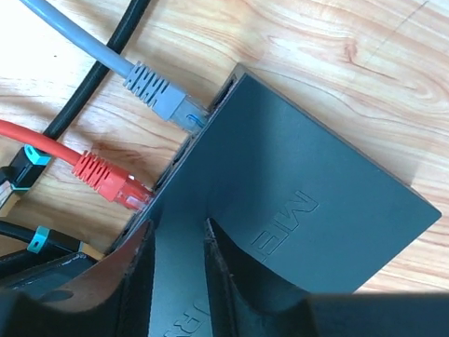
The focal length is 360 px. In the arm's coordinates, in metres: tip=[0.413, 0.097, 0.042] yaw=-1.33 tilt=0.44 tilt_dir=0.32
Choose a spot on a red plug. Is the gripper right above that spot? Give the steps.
Red plug: pixel (113, 181)
Going straight down, the gripper lands at: (179, 227)
Offset right in the picture ≈ -0.028 m
Offset up in the picture ≈ 0.015 m
Picture right, in the arm's axes = (cos(yaw), sin(yaw)) = (cos(-1.33), sin(-1.33)) = (0.238, -0.971)
Picture up, in the arm's axes = (-sin(yaw), cos(yaw)) = (0.971, 0.238)
Move = offset right × picture right + offset up × picture up = -0.028 × (0.238, -0.971) + 0.015 × (0.971, 0.238) = (0.008, 0.031) m
Goal = tip + move = (0.413, 0.097) + (0.008, 0.031) = (0.421, 0.128) m
Distance to move = √(0.008² + 0.031²) = 0.032 m
Lined up (within 0.02 m)? 0.032 ≥ 0.02, so no
